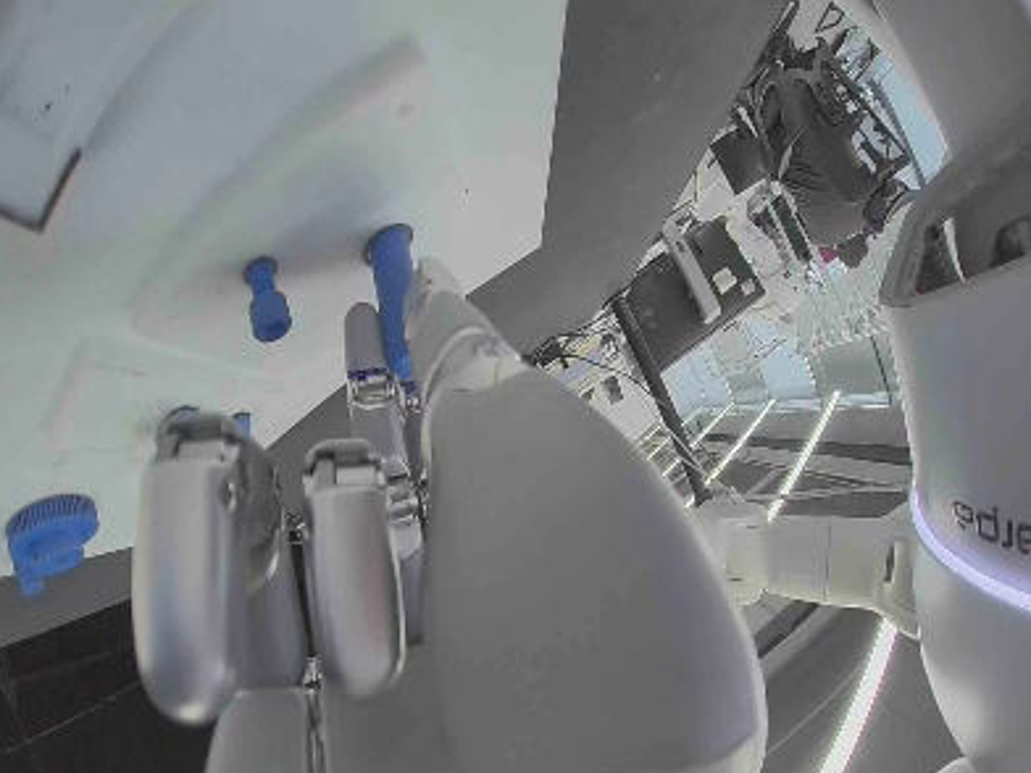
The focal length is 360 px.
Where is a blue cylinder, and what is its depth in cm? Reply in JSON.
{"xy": [266, 308], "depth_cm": 9.4}
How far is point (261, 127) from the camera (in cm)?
6.4
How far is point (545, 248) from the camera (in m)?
0.26
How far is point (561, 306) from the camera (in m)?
0.43
